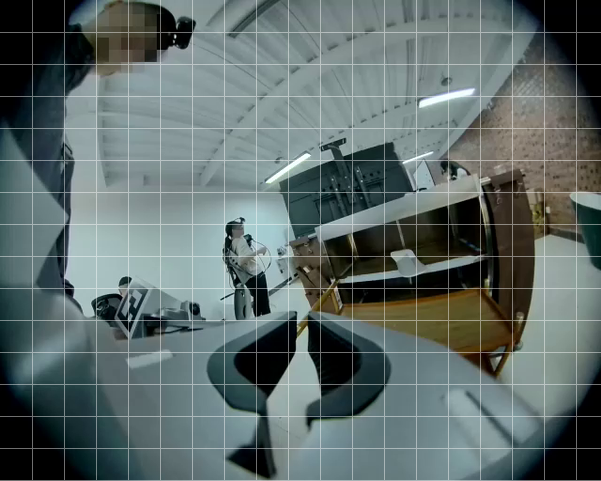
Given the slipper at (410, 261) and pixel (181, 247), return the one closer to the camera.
the slipper at (410, 261)
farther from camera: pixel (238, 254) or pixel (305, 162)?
pixel (305, 162)
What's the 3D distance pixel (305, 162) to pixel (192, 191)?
2.70 metres
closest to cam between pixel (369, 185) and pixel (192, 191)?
pixel (369, 185)
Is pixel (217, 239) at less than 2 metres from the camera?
nope
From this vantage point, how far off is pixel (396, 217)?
0.51 metres
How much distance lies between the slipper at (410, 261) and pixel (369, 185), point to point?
0.82 metres
